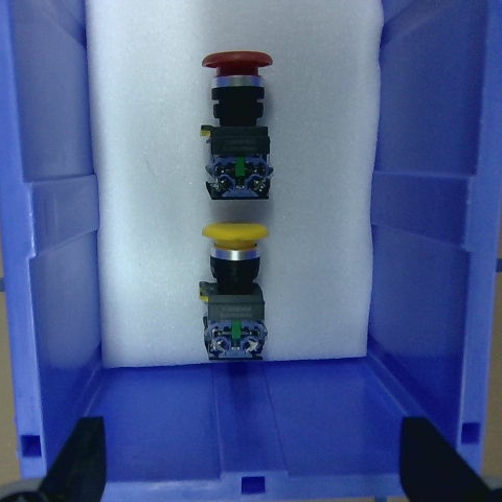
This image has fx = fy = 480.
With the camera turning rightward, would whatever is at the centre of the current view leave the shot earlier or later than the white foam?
later
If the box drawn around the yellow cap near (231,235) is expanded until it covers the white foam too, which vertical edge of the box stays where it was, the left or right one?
right
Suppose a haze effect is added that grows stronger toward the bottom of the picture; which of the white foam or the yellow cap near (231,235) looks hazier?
the yellow cap
